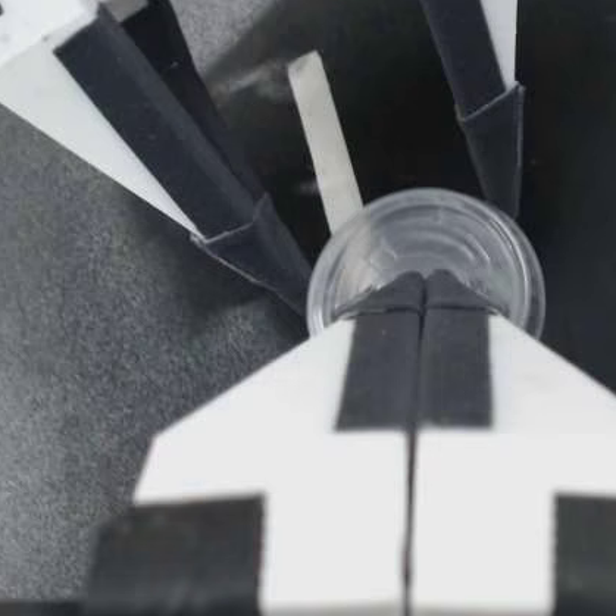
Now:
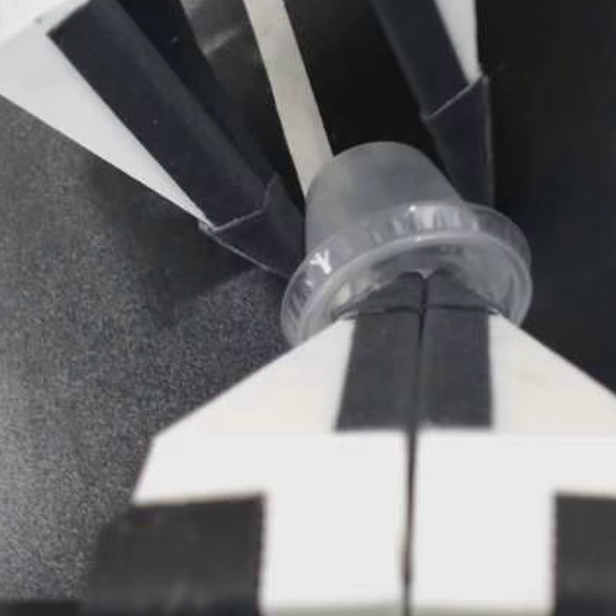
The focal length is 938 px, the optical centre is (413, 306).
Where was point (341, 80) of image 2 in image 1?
[381, 161]
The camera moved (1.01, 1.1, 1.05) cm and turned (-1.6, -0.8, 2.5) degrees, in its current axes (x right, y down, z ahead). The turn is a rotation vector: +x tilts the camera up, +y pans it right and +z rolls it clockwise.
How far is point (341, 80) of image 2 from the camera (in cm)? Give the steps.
Same point in image 1: (381, 161)
Lens distortion: small
With the camera's turn undone = (381, 161) rotated by (1.6, 0.8, -2.5) degrees = (387, 135)
Shift in y = 135 - 80 = 55 px
Pixels from centre = 135 - 306 = -171 px
Depth = (focal length * move down - pixels from centre * move ahead) / shift = (938 * 1.1 - (-171) * 1.05) / 55 = (1031.8 - (-179.55)) / 55 = 1211.35 / 55 = 22.0 cm
